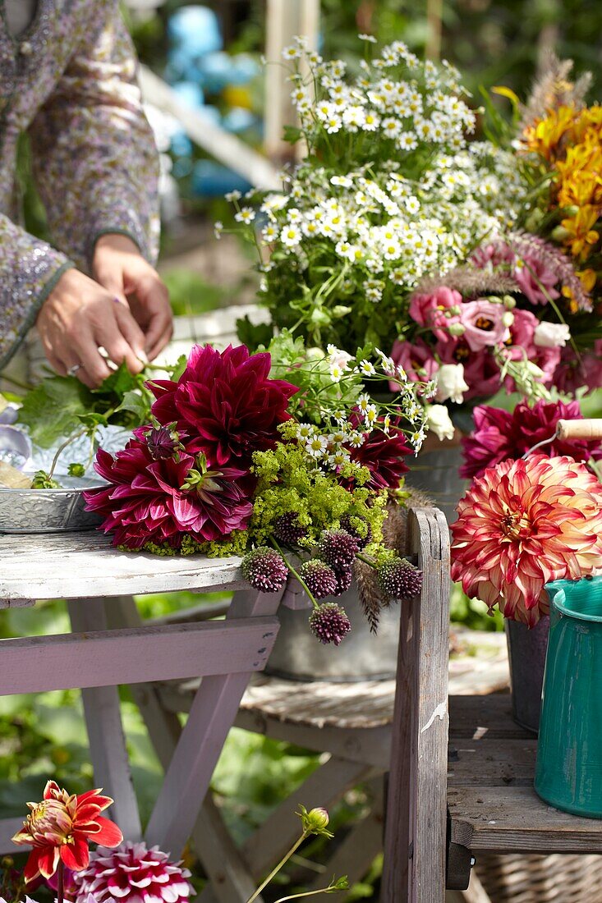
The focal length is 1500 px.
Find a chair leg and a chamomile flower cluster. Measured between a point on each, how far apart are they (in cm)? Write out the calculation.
Chair leg: pixel (107, 731), depth ≈ 176.9 cm
Chamomile flower cluster: pixel (377, 196), depth ≈ 159.6 cm
Gap across the image ≈ 67.6 cm
Depth gap = 176.9 - 159.6 = 17.3 cm
Straight-line distance = √(gap across the image² + depth gap²) = √(67.6² + 17.3²) = 69.8 cm
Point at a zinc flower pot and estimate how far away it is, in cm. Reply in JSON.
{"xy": [527, 669], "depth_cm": 154.8}
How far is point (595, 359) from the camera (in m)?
1.77
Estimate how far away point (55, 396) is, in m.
1.60
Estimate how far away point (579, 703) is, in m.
1.37
